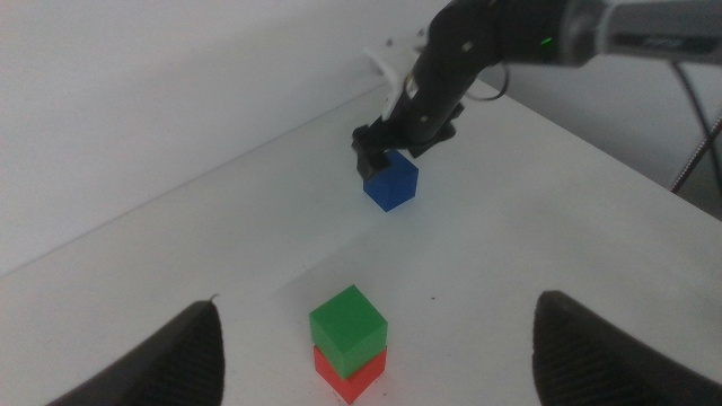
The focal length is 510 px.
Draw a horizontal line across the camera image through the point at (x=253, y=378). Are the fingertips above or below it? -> above
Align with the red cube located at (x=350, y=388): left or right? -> left
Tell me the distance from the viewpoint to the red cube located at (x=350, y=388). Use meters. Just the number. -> 0.472
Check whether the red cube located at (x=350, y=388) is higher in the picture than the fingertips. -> no
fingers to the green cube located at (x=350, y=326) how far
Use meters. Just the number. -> 0.321
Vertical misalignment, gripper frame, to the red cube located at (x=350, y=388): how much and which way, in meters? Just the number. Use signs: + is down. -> +0.263
